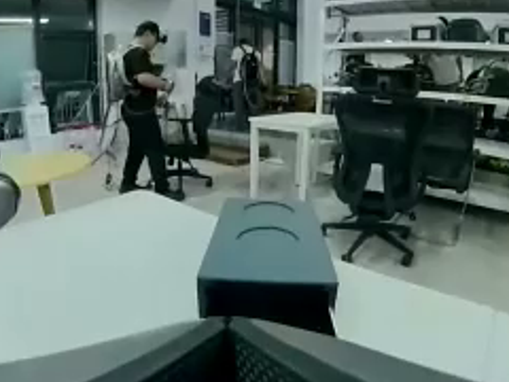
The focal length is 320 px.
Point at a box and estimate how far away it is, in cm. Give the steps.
Location: (270, 253)
Edges: (205, 252), (333, 270)
Size in pixels = sqrt((333 - 205)^2 + (270 - 252)^2) = 129 px
Real size: about 15.2 cm
Depth = focal length * real size / size in pixels = 320 * 15.2 / 129 = 37.7 cm
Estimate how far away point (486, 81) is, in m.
2.26
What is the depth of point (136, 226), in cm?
62.4
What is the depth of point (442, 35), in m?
2.46
